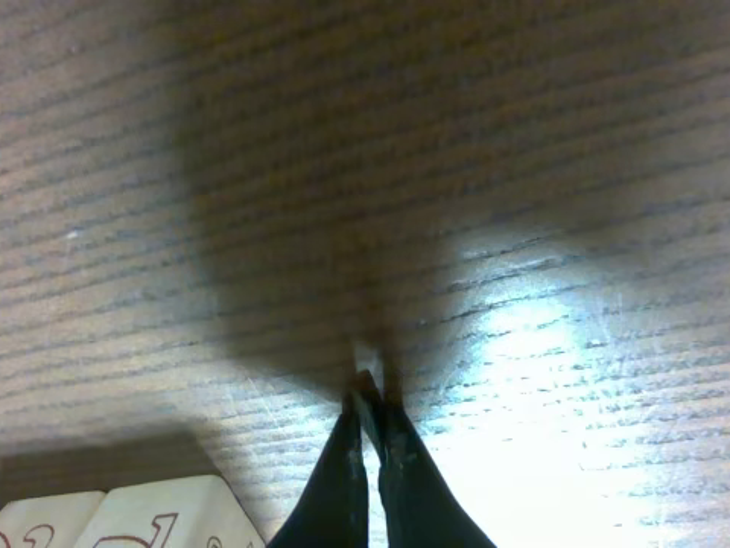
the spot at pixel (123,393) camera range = 9.8 cm
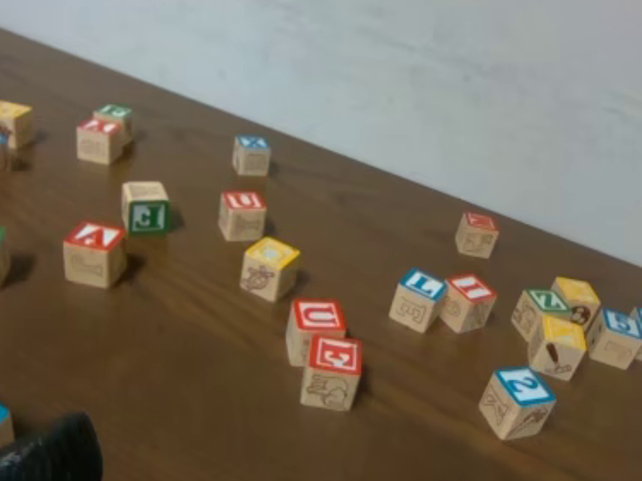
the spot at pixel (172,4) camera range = 68.8 cm
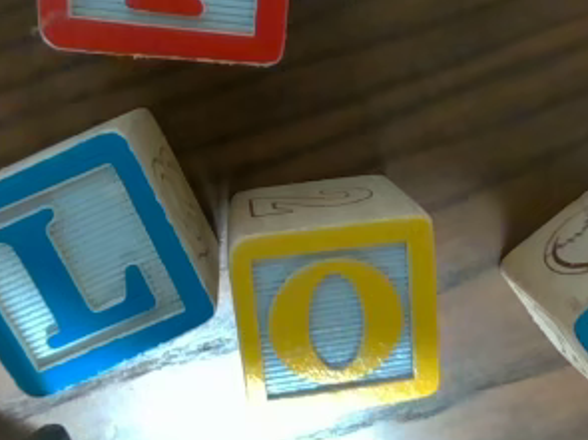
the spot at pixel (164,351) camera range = 12.5 cm
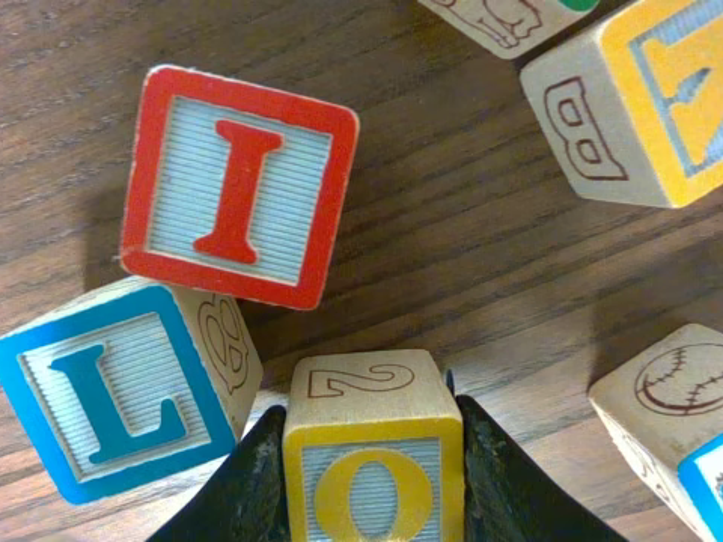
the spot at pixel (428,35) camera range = 9.5 cm
